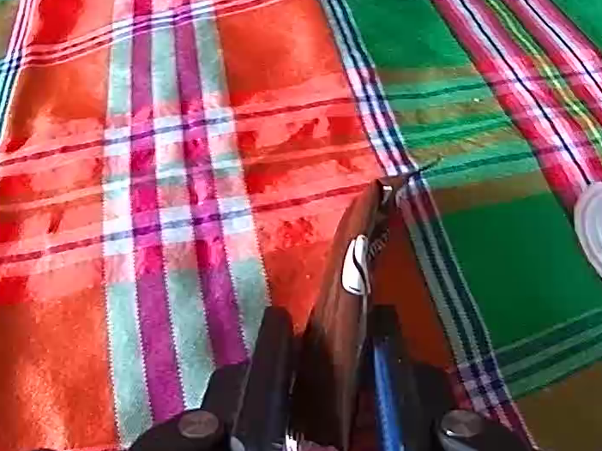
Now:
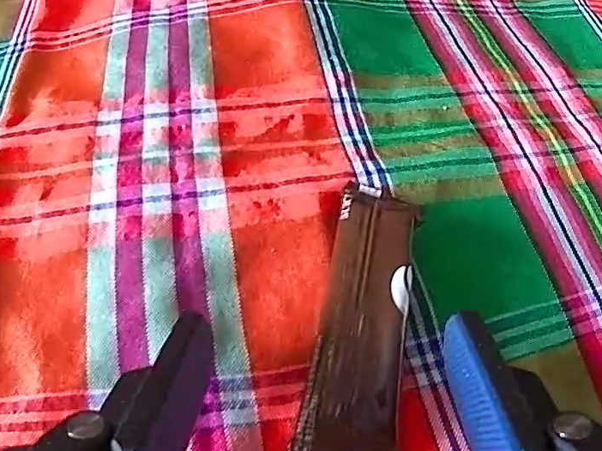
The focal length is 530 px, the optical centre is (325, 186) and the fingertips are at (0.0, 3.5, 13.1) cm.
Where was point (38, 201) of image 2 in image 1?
[46, 233]
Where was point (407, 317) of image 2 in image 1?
[458, 336]
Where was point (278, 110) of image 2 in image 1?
[300, 114]
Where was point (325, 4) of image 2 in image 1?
out of view
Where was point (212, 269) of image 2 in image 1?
[244, 302]
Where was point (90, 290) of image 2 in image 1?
[112, 332]
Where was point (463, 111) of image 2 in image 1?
[496, 103]
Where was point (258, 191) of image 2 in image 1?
[287, 209]
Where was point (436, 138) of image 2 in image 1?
[472, 134]
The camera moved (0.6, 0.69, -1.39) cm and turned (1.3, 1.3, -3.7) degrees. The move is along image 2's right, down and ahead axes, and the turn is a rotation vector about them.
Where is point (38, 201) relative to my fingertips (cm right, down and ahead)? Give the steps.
Match in image 1: (46, 233)
Lens distortion: too large to triangulate
Depth by eye ≈ 14.9 cm
Right of the camera ≈ -9.1 cm
Down from the camera ≈ 0.5 cm
Offset = (right, down, depth) − fingertips = (-9.1, 0.5, 14.9) − (0.0, 3.5, 13.1) = (-9.1, -3.0, 1.8) cm
Between the fingers? no
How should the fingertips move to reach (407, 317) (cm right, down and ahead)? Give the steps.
Match in image 1: (458, 336)
Lens distortion: too large to triangulate
Depth by eye ≈ 13.2 cm
Right of the camera = (x − centre x) × depth ÷ focal length = (407 − 325) × 13.2 ÷ 530 = 2.0 cm
Down from the camera = (y − centre y) × depth ÷ focal length = (317 − 186) × 13.2 ÷ 530 = 3.3 cm
Offset = (right, down, depth) − fingertips = (2.0, 3.3, 13.2) − (0.0, 3.5, 13.1) = (2.0, -0.2, 0.1) cm
Between the fingers? maybe
